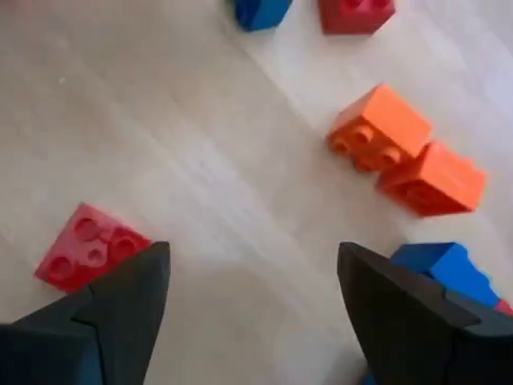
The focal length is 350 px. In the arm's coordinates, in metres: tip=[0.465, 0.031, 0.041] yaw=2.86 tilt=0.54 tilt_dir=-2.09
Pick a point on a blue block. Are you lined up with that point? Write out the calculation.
Blue block: pixel (255, 20)
Where the gripper would land: (228, 251)
Offset right in the picture ≈ 0.012 m
Offset up in the picture ≈ 0.113 m
Picture right, in the arm's axes = (cos(yaw), sin(yaw)) = (cos(2.86), sin(2.86)) = (-0.961, 0.278)
Picture up, in the arm's axes = (-sin(yaw), cos(yaw)) = (-0.278, -0.961)
Move = offset right * picture right + offset up * picture up = 0.012 * (-0.961, 0.278) + 0.113 * (-0.278, -0.961) = (-0.043, -0.105) m
Target = tip + move = (0.465, 0.031) + (-0.043, -0.105) = (0.422, -0.074) m
Distance to move = sqrt((-0.043)^2 + (-0.105)^2) = 0.113 m
Lined up (within 0.02 m)? 0.113 >= 0.02, so no
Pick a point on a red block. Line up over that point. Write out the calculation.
Red block: pixel (351, 16)
Where the gripper would land: (228, 251)
Offset right in the picture ≈ 0.061 m
Offset up in the picture ≈ 0.119 m
Picture right, in the arm's axes = (cos(yaw), sin(yaw)) = (cos(2.86), sin(2.86)) = (-0.961, 0.278)
Picture up, in the arm's axes = (-sin(yaw), cos(yaw)) = (-0.278, -0.961)
Move = offset right * picture right + offset up * picture up = 0.061 * (-0.961, 0.278) + 0.119 * (-0.278, -0.961) = (-0.092, -0.097) m
Target = tip + move = (0.465, 0.031) + (-0.092, -0.097) = (0.373, -0.066) m
Distance to move = sqrt((-0.092)^2 + (-0.097)^2) = 0.134 m
Lined up to begin with (within 0.02 m)? 0.134 >= 0.02, so no
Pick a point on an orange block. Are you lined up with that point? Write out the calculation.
Orange block: pixel (379, 134)
Where the gripper would land: (228, 251)
Offset right in the picture ≈ 0.063 m
Offset up in the picture ≈ 0.052 m
Picture right, in the arm's axes = (cos(yaw), sin(yaw)) = (cos(2.86), sin(2.86)) = (-0.961, 0.278)
Picture up, in the arm's axes = (-sin(yaw), cos(yaw)) = (-0.278, -0.961)
Move = offset right * picture right + offset up * picture up = 0.063 * (-0.961, 0.278) + 0.052 * (-0.278, -0.961) = (-0.075, -0.032) m
Target = tip + move = (0.465, 0.031) + (-0.075, -0.032) = (0.390, -0.001) m
Distance to move = sqrt((-0.075)^2 + (-0.032)^2) = 0.082 m
Lined up (within 0.02 m)? 0.082 >= 0.02, so no
